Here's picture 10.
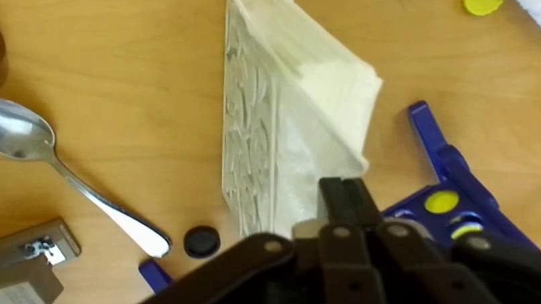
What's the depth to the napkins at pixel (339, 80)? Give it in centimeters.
I'd estimate 19.2 centimeters.
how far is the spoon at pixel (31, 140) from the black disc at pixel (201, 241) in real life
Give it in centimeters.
Just about 16.1 centimeters.
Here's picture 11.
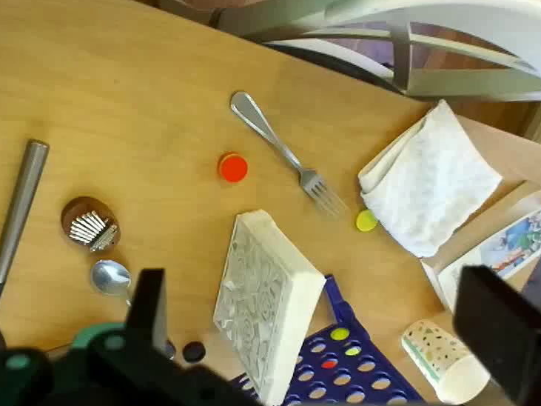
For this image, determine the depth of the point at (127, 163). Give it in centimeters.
Close to 59.0 centimeters.
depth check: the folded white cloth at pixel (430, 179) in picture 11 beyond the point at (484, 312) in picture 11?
Yes
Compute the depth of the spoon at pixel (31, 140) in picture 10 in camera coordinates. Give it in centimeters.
It's roughly 32.9 centimeters from the lens.
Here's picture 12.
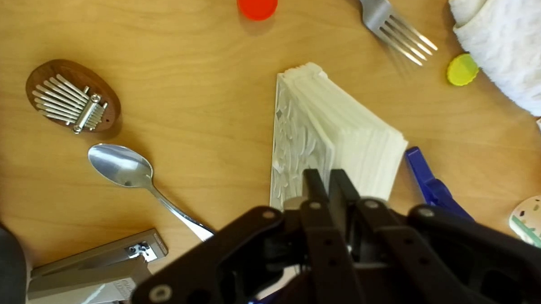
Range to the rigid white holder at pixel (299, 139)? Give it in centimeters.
Roughly 22.5 centimeters.
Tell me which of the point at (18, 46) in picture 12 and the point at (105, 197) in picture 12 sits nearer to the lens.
The point at (18, 46) in picture 12 is the nearer one.
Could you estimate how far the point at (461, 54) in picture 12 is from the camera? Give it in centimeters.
32.9 centimeters, roughly.
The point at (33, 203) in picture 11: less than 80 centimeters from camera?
Yes
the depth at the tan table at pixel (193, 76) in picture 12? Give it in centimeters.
That's 29.7 centimeters.
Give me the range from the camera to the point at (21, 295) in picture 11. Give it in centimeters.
Somewhere near 60.2 centimeters.
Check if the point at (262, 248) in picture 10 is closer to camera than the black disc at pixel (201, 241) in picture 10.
Yes
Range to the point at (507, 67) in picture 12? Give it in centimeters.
The point at (507, 67) in picture 12 sits about 31.8 centimeters away.
